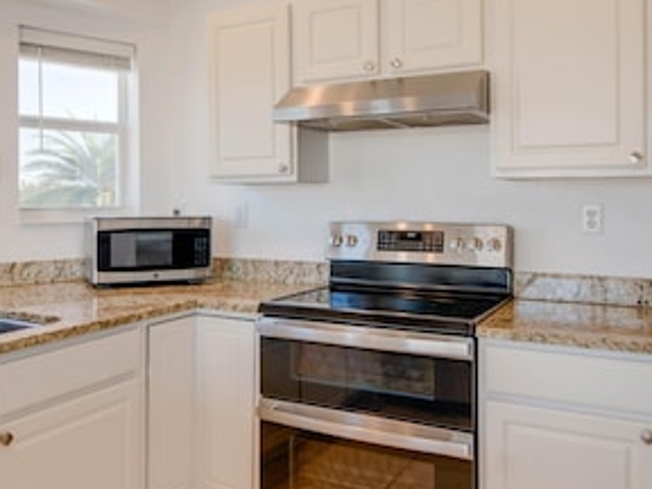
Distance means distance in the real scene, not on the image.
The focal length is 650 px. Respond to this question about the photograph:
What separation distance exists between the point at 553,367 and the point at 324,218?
1270mm

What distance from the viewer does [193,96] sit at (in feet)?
10.5

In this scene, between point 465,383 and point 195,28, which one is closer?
point 465,383

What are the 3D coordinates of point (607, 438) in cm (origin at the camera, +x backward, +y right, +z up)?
(-186, 77, -53)

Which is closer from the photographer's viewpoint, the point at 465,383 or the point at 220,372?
the point at 465,383

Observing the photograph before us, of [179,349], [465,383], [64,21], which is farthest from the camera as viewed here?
[64,21]

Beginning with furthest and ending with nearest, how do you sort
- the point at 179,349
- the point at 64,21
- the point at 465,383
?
the point at 64,21, the point at 179,349, the point at 465,383

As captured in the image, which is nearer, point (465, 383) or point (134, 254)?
point (465, 383)

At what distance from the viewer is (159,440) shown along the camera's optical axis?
2328 millimetres

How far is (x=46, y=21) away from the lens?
9.07 ft

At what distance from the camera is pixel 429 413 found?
2.02 m

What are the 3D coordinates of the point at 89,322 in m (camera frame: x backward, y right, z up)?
(-1.97, -0.74, -0.24)

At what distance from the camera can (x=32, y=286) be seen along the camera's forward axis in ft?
8.84

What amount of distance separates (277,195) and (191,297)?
2.46ft

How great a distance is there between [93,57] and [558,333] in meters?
2.37

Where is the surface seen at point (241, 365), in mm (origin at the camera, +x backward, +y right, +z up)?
(-2398, -323, -447)

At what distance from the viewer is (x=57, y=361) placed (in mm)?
1884

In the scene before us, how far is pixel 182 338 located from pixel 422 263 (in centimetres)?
99

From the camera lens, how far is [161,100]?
3.21 m

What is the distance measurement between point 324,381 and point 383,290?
61cm

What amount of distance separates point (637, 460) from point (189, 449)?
1524mm

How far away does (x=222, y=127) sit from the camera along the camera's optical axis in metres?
2.72

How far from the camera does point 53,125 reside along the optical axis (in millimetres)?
2867
